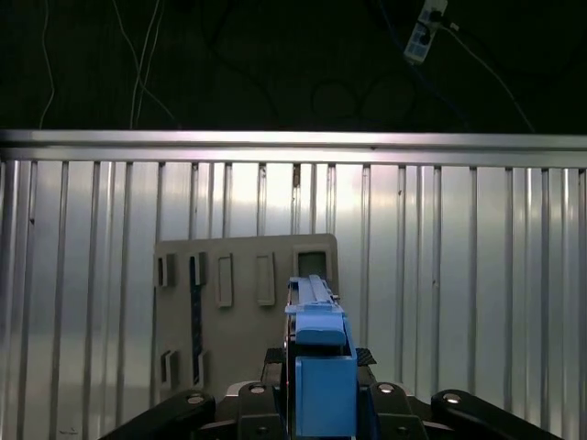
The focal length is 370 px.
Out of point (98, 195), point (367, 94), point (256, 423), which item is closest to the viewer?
point (256, 423)

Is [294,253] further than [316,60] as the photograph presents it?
No

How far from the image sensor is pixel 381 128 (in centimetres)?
123.4

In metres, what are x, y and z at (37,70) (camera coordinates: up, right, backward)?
(0.578, -0.948, -1.336)

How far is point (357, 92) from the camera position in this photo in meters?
1.242

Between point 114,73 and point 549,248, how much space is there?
1.426 metres

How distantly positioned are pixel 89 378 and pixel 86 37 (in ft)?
4.476

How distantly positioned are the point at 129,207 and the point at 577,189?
1.684 feet

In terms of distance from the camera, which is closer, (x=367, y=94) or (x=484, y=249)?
(x=484, y=249)

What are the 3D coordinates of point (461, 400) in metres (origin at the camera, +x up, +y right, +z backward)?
(-0.053, 0.051, -0.108)

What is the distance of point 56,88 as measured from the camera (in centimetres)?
132.5

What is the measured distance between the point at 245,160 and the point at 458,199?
246 mm

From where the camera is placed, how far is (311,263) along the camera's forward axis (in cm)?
40.3

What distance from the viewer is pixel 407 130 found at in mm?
1230

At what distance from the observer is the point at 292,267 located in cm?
40.4

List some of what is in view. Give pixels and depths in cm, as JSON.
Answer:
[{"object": "disk", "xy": [317, 312], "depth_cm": 14.2}]

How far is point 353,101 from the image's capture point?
124.1cm

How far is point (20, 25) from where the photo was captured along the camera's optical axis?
4.441ft
